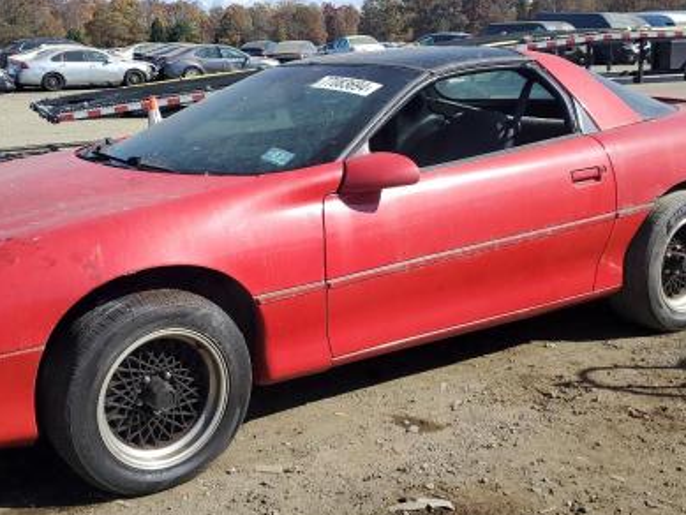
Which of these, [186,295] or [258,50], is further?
[258,50]

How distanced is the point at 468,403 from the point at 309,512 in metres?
1.08

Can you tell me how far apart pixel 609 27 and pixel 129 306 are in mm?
30609

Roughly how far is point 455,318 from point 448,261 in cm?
26

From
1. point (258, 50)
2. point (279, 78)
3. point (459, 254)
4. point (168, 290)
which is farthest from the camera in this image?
point (258, 50)

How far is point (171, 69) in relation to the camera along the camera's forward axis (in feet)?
91.0

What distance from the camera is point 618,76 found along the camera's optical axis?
82.9ft

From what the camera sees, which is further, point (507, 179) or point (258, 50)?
point (258, 50)

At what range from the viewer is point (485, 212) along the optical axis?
3834 mm

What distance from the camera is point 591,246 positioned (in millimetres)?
4215

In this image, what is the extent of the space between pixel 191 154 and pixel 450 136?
1.12m

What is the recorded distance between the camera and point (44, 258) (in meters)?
2.91

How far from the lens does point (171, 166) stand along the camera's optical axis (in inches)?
147

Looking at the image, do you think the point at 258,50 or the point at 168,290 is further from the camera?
the point at 258,50

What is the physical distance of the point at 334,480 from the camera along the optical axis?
10.7 feet

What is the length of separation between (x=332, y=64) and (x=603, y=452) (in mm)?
2117

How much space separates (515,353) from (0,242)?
251 centimetres

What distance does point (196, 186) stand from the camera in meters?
3.41

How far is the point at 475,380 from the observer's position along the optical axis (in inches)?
163

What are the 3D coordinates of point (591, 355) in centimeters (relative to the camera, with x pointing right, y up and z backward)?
(116, -46, -443)

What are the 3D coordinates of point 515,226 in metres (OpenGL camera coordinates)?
(0.72, 0.13, -3.92)

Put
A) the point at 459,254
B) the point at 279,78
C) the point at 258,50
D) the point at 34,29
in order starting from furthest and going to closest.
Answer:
the point at 34,29 → the point at 258,50 → the point at 279,78 → the point at 459,254

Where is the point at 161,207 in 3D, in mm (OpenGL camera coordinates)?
(-637, 177, -3189)
